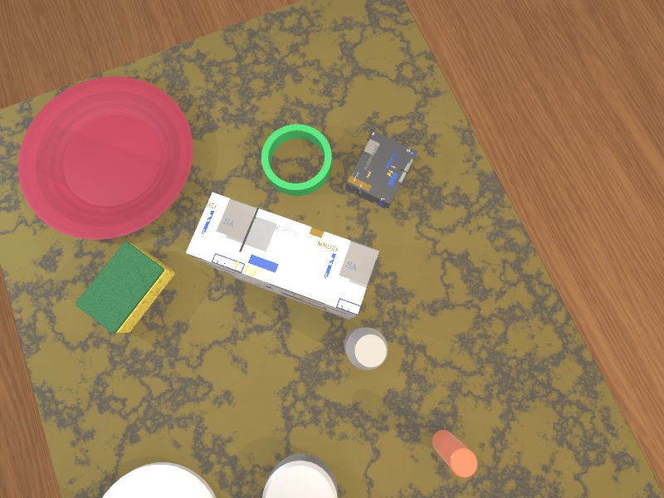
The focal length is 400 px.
Farther one, the sponge located at (124, 289) or the cylinder located at (455, 453)?
Options: the cylinder | the sponge
the sponge

Find the distance between the bottle located at (365, 348) and the camera.
Options: 14.9in | 54.6in | 28.5in
14.9in

Say which is more distant from the camera: the point at (187, 290) or the point at (160, 2).
Options: the point at (187, 290) | the point at (160, 2)
the point at (160, 2)

Does the point at (573, 4) appear closer to the camera than the point at (405, 92) in this picture?
Options: No | Yes
No

From the camera's point of view, is the point at (456, 255) more than 10in away?
Options: Yes | No
Yes

Can you tell how far the point at (599, 251) is from the camera?
Options: 104.5in | 50.3in | 24.2in
50.3in

what depth is the point at (165, 176) at
Options: 118.6in | 38.2in | 67.3in | 21.7in
21.7in

